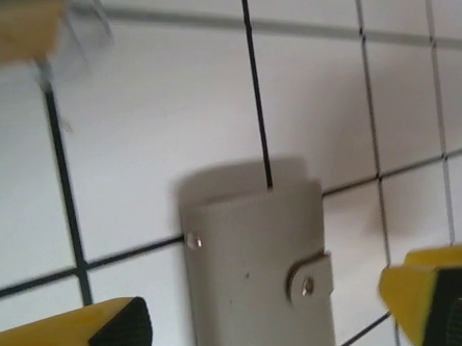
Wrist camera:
Distance, please: fingertips to the holder seen at <259, 295>. Answer in centimetres. Return JSON. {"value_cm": 10.7}
